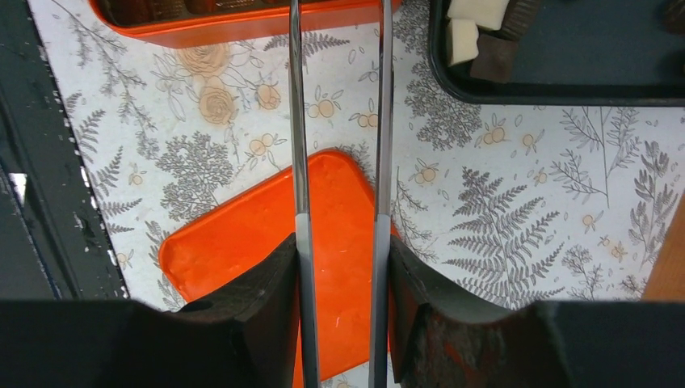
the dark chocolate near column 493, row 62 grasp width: 2.4cm
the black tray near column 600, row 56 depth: 25.0cm
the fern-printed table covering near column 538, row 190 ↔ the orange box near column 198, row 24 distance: 26.7cm
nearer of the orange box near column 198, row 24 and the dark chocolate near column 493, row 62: the orange box
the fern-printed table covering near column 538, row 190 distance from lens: 27.8cm
